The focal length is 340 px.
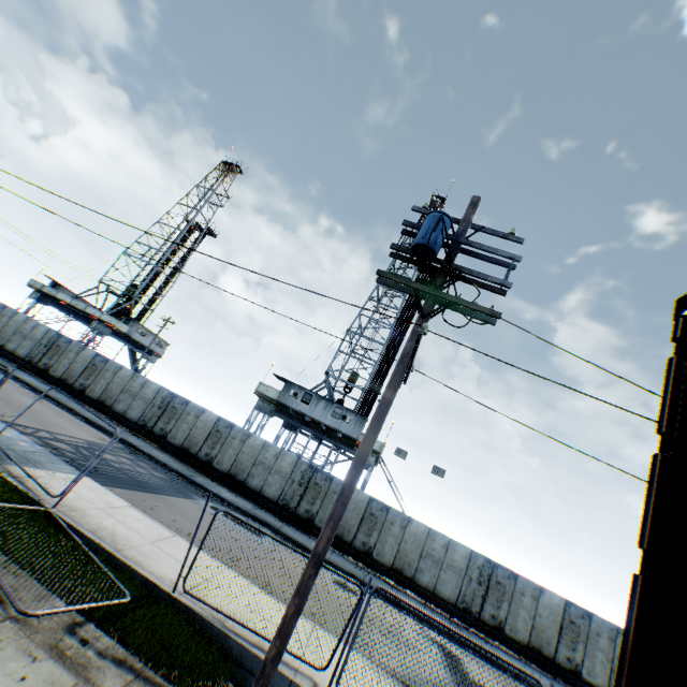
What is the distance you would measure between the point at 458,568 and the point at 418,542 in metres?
2.40

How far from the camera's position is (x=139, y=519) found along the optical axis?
1031 cm

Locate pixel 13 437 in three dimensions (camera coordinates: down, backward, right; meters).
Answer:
(3.16, -11.55, -11.10)

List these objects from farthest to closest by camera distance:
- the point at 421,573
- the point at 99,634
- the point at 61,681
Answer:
the point at 421,573 → the point at 99,634 → the point at 61,681

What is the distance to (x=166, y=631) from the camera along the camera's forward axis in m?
6.16

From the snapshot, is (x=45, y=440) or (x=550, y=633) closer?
(x=45, y=440)

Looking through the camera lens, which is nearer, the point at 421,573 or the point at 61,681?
the point at 61,681

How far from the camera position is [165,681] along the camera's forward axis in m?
5.23

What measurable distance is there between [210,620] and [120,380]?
21.7 meters

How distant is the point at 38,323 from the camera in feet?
87.8

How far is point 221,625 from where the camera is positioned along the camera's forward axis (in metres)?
7.29

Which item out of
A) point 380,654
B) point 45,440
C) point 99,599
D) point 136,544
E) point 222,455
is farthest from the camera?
point 222,455

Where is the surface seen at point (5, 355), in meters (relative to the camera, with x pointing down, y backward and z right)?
(0.93, -25.80, -25.35)

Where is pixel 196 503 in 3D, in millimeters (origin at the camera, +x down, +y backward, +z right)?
(7198, -15406, -6572)

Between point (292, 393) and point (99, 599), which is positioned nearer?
point (99, 599)

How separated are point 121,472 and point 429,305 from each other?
584 inches

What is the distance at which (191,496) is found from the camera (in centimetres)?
1611

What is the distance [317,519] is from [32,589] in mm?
16059

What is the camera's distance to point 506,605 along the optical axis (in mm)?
17812

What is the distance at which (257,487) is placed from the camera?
20.9 m

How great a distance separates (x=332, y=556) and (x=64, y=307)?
41578mm

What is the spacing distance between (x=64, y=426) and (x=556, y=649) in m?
26.6

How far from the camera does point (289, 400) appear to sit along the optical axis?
2652 centimetres
